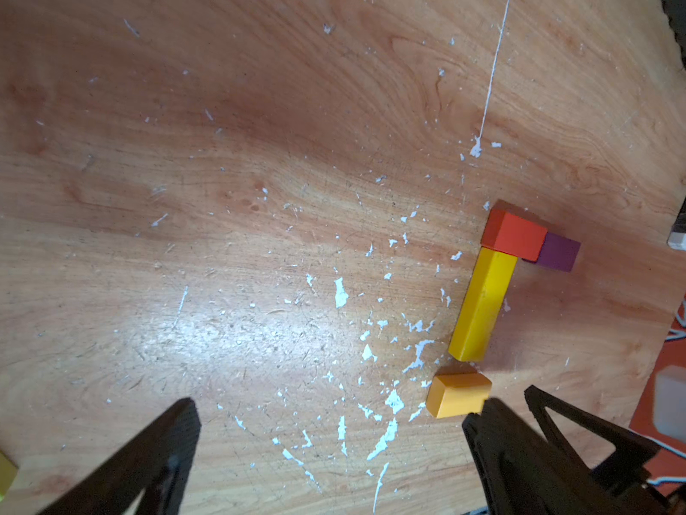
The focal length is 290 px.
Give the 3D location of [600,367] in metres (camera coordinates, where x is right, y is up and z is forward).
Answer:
(0.353, -0.141, 0.407)

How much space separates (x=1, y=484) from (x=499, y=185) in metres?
0.335

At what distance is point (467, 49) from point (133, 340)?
25.4cm

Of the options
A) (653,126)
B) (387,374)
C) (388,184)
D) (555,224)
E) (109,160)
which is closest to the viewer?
(109,160)

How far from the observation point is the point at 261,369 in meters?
0.180

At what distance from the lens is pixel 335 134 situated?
16.3cm

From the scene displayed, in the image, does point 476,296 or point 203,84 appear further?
point 476,296

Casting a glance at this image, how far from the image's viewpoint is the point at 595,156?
10.98 inches

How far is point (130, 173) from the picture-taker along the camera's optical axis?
0.126 metres

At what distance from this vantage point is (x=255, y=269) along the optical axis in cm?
16.2

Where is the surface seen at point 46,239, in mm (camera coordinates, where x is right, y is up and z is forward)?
(-126, 7, 120)

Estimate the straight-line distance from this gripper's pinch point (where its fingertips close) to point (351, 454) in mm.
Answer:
172

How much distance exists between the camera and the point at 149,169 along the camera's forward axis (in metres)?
0.129

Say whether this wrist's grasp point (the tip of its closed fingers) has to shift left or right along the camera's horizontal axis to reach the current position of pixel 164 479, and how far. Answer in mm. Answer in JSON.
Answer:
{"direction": "left", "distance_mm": 50}

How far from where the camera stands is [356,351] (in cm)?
21.0

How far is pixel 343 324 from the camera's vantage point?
0.653ft

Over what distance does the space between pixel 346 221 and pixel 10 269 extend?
0.156 m

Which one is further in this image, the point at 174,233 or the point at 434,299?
the point at 434,299

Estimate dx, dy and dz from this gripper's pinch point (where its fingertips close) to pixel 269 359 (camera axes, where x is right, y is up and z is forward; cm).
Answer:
(-4.4, -1.1, 8.5)

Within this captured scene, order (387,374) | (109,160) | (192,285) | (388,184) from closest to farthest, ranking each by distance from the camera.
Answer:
(109,160), (192,285), (388,184), (387,374)

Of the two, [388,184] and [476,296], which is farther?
[476,296]

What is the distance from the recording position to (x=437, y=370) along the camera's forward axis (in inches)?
10.09

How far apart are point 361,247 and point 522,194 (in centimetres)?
15.8

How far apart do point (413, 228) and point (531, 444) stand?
14.4cm

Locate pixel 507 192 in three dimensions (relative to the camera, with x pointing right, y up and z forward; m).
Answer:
(0.134, 0.050, 0.238)

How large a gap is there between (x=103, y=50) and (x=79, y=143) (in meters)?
0.036

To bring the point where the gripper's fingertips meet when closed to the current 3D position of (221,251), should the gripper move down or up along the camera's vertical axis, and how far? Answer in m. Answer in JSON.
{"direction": "up", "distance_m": 0.051}
